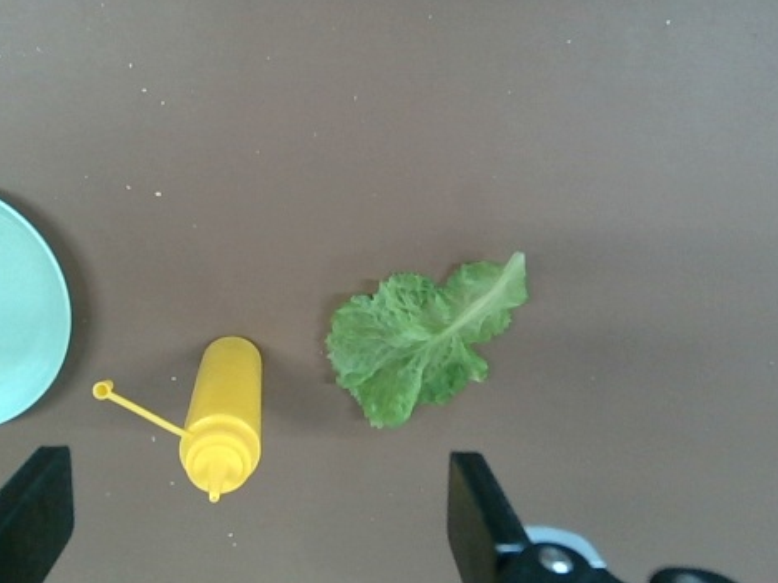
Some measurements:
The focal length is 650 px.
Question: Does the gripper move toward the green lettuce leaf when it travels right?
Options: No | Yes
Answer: Yes

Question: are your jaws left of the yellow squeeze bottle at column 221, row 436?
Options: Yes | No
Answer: No

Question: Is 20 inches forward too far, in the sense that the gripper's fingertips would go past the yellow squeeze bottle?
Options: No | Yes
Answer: Yes

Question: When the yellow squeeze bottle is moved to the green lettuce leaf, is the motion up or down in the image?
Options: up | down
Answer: up

